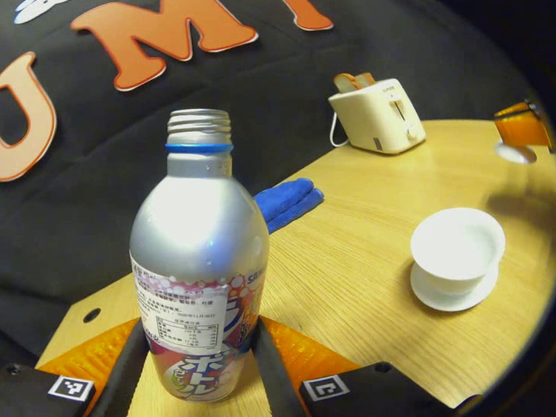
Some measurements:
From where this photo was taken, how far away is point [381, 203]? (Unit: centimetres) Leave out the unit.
32.8
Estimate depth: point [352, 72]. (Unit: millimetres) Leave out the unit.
550
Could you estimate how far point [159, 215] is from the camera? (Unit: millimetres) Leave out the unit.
79
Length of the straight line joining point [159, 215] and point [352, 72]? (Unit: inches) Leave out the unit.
26.9
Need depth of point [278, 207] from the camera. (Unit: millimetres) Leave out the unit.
391
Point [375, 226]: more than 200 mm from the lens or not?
yes
